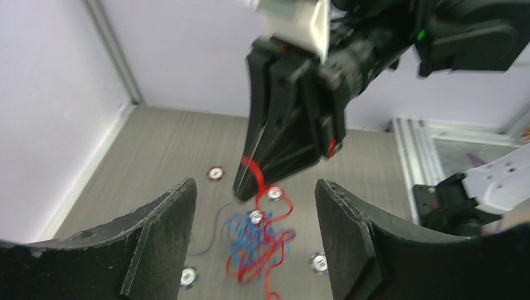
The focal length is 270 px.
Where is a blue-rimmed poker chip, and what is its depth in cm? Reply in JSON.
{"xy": [317, 260], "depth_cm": 49.8}
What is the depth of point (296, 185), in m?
0.60
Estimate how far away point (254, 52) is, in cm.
19.8
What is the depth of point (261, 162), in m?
0.22
